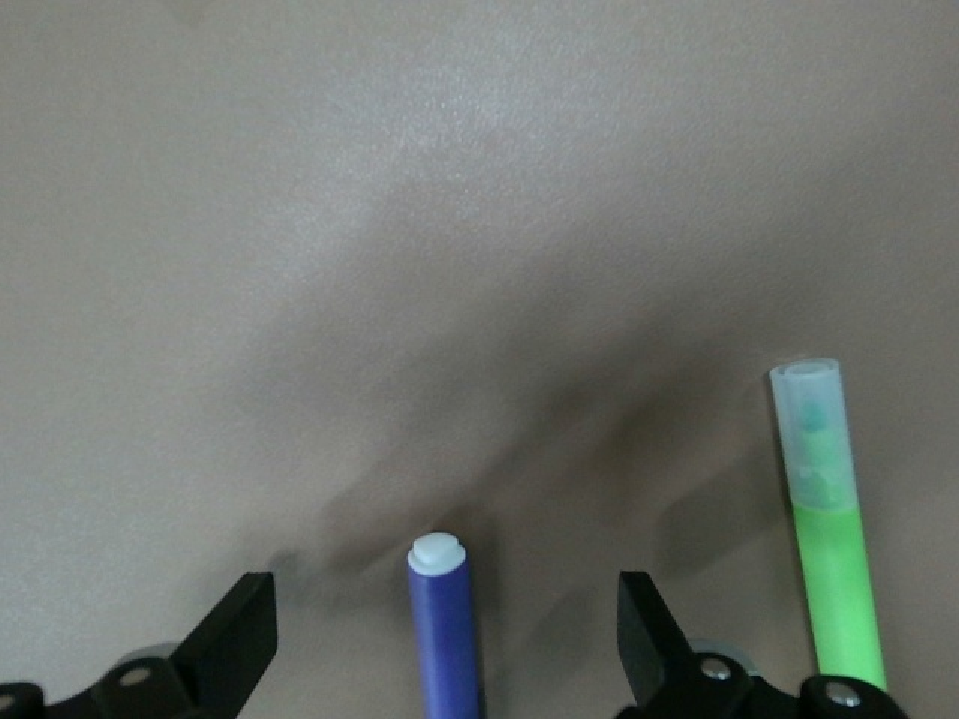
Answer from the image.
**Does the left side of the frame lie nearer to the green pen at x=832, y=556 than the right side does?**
No.

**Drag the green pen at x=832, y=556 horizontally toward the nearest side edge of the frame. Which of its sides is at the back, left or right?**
Left.

